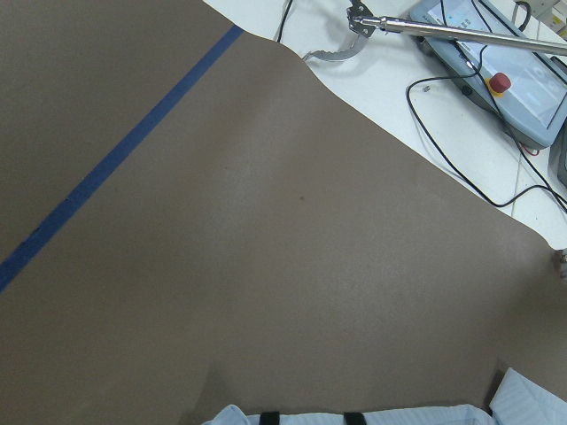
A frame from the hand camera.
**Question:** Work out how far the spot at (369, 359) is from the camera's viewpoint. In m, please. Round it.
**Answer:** Roughly 0.28 metres from the viewpoint.

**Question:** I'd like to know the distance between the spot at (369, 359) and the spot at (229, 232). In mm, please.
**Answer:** Roughly 128 millimetres in a straight line.

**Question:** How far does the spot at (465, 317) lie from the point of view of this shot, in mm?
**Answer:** 324 millimetres or so.

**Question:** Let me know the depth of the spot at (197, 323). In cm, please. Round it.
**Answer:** It's about 24 centimetres away.

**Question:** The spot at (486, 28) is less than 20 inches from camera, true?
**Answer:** No

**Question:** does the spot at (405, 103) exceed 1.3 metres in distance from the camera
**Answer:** No

